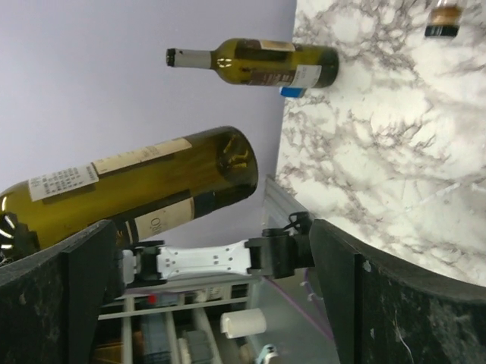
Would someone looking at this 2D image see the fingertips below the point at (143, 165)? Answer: yes
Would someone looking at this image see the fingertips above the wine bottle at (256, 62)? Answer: no
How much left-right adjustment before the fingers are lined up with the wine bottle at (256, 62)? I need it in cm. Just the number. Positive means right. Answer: 5.5
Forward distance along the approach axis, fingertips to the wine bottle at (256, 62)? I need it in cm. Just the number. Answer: 40.7
